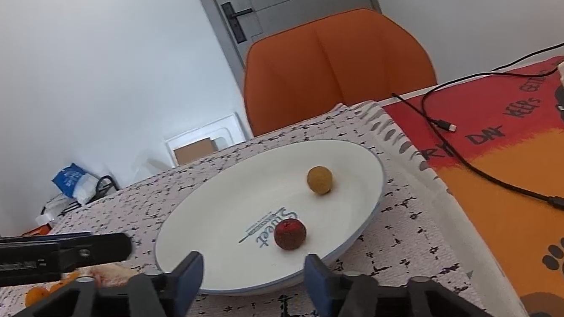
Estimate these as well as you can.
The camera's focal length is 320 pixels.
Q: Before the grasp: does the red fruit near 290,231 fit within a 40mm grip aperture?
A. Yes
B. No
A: A
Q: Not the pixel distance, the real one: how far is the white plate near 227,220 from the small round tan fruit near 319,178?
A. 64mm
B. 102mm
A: B
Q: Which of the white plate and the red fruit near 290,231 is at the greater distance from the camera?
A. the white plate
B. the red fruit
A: A
